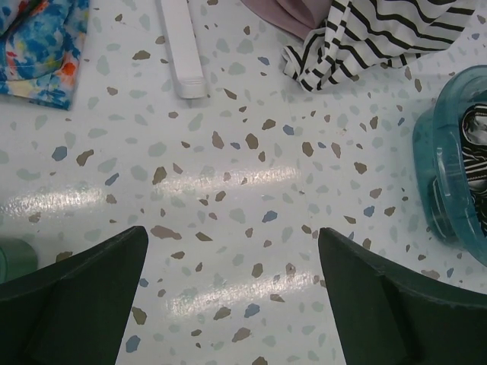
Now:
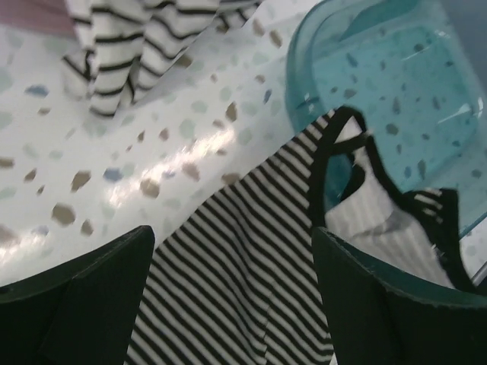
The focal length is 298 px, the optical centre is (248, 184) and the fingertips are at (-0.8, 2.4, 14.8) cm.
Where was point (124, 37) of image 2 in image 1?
[343, 45]
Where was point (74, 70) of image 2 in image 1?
[294, 55]
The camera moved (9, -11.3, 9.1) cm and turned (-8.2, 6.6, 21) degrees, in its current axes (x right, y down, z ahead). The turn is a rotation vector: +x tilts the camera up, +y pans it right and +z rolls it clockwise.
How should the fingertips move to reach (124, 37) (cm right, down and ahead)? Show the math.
In image 1: (343, 45)
Lens distortion: small
Corrected for the turn = (343, 45) rotated by (8.2, -6.6, -21) degrees = (247, -28)
Parallax in x = 247 - 124 = 123 px
Pixels from centre = 247 - 248 = -1 px
Depth = (focal length · move right - pixels from centre · move ahead) / parallax = (298 · 9 - (-1) · 9.1) / 123 = (2682 - (-9.1)) / 123 = 2691.1 / 123 = 21.9 cm
Right of the camera ≈ -9.2 cm
Down from the camera ≈ -11.0 cm
Offset = (right, down, depth) - fingertips = (-9.2, -11.0, 21.9) - (-0.8, 2.4, 14.8) = (-8.4, -13.4, 7.1) cm
Between the fingers? no
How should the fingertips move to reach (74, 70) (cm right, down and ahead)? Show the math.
In image 1: (294, 55)
Lens distortion: small
Corrected for the turn = (294, 55) rotated by (8.2, -6.6, -21) degrees = (201, -1)
Parallax in x = 201 - 74 = 127 px
Pixels from centre = 201 - 248 = -47 px
Depth = (focal length · move right - pixels from centre · move ahead) / parallax = (298 · 9 - (-47) · 9.1) / 127 = (2682 - (-427.7)) / 127 = 3109.7 / 127 = 24.5 cm
Right of the camera ≈ -14.5 cm
Down from the camera ≈ -9.6 cm
Offset = (right, down, depth) - fingertips = (-14.5, -9.6, 24.5) - (-0.8, 2.4, 14.8) = (-13.7, -12.0, 9.7) cm
Between the fingers? no
